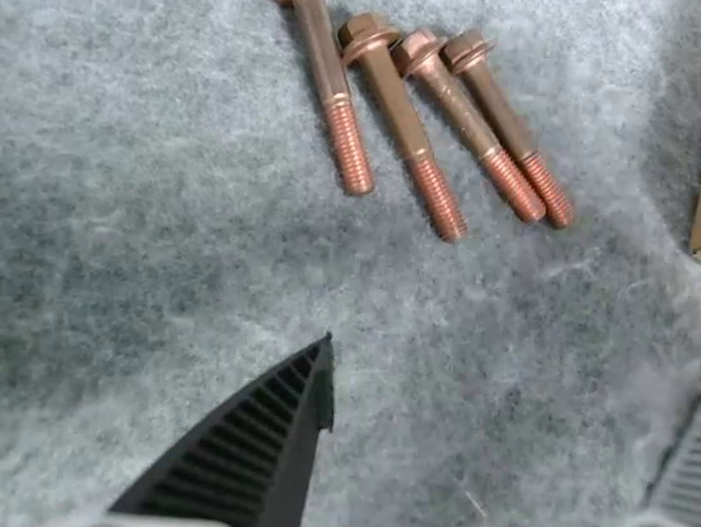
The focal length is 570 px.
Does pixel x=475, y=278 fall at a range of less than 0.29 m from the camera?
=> yes
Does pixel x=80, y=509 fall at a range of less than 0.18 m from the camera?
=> yes
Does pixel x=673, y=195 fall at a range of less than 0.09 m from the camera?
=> no
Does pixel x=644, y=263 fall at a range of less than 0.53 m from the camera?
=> yes
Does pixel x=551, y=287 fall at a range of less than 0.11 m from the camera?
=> no
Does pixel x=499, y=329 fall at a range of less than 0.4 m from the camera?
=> yes
